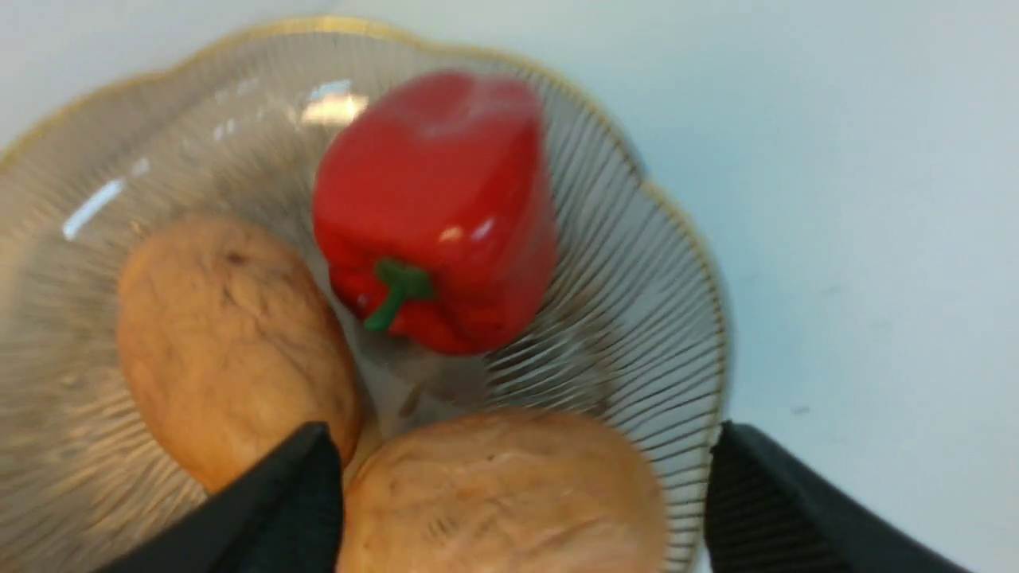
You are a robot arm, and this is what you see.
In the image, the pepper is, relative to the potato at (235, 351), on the right.
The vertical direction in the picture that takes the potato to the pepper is up.
